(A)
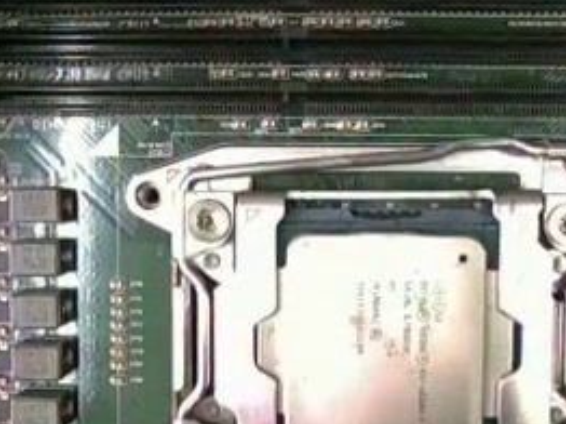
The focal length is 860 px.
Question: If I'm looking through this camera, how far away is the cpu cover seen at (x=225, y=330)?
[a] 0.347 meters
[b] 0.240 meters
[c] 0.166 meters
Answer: c

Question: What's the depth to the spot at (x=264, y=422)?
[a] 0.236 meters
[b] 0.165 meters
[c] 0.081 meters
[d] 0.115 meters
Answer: b

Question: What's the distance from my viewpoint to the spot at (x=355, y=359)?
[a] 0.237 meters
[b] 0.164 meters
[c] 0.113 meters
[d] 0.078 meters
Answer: b

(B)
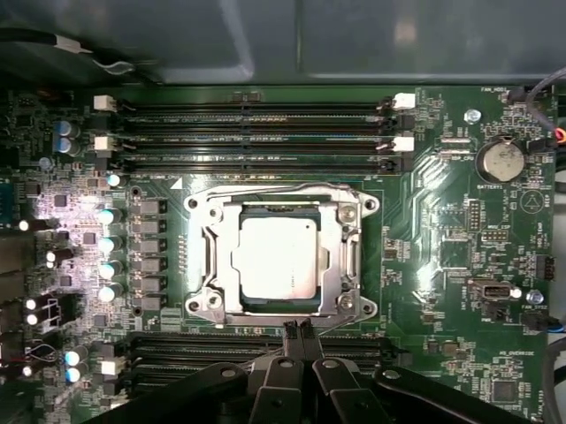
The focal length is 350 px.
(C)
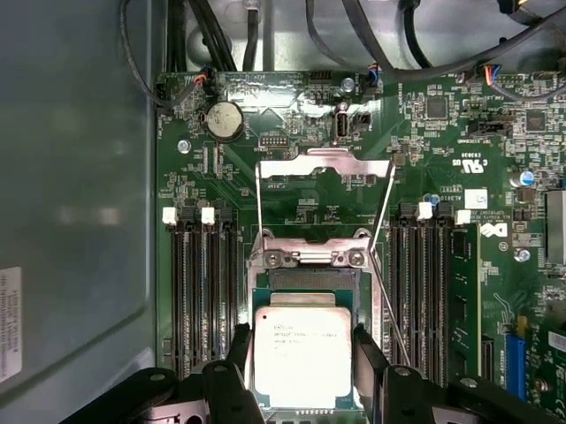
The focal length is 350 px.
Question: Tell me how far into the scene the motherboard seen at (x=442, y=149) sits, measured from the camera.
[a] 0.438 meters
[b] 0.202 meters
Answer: b

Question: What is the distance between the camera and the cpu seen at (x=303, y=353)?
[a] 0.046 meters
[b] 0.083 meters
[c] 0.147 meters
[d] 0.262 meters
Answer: c

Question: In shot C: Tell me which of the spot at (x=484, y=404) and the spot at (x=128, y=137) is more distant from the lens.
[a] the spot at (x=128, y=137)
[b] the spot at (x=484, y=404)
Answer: a

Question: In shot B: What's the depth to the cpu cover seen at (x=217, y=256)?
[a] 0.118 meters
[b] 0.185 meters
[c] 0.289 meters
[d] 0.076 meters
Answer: b

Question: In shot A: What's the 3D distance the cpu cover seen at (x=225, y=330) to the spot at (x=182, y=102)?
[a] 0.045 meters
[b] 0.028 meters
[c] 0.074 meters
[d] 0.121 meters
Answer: a

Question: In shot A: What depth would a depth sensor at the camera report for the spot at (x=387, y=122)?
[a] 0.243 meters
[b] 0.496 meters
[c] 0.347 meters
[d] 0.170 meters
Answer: d

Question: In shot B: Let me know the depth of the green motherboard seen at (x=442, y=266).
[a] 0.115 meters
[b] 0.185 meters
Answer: b

